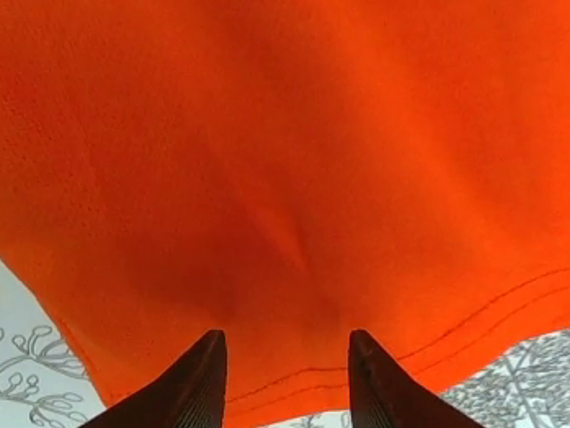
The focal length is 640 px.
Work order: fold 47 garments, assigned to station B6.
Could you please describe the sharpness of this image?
Slightly soft and grainy
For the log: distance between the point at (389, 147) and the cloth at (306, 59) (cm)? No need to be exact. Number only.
3
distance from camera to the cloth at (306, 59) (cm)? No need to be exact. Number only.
13
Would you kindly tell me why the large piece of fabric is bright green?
The large piece of fabric is actually orange-red, not green.
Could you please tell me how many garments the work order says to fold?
47 garments
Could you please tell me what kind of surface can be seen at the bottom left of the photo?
It is a pale surface with a grey, branching plant-like line pattern.
